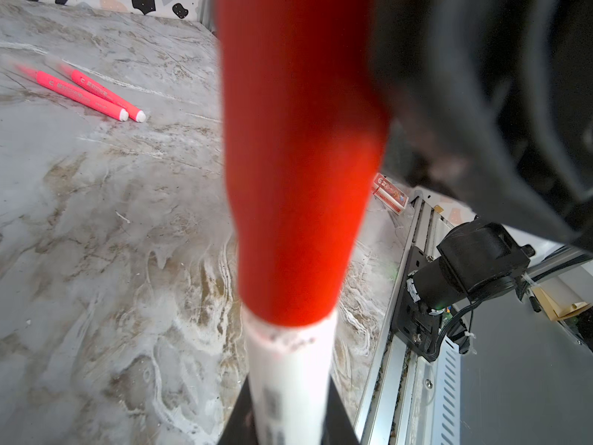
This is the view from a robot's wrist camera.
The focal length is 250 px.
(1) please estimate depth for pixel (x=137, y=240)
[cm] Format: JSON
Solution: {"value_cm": 25.1}
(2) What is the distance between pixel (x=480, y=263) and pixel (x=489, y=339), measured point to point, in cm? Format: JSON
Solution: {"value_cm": 21.2}
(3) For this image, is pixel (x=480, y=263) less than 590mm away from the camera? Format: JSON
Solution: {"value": true}
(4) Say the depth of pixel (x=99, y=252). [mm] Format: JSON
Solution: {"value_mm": 229}
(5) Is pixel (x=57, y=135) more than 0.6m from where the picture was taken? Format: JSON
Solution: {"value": false}
